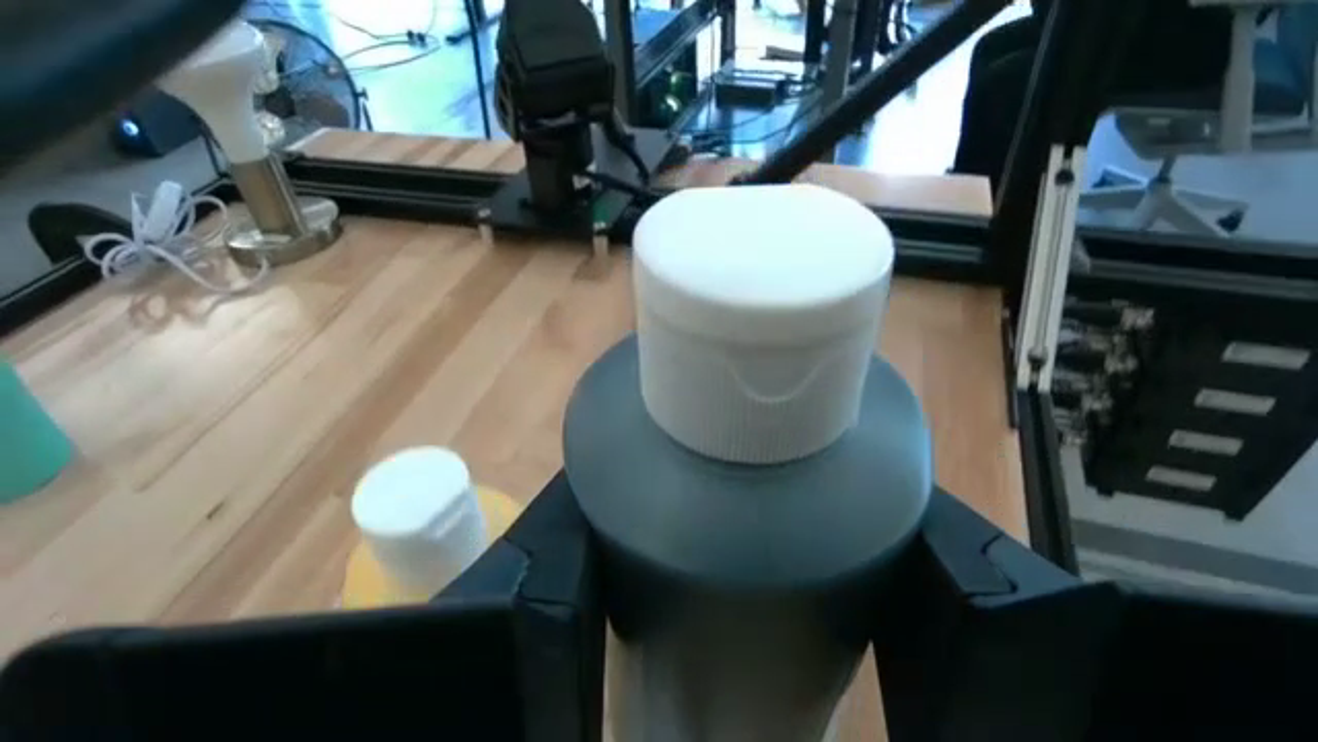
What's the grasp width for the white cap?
2.6 cm
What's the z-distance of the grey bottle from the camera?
7.5 cm
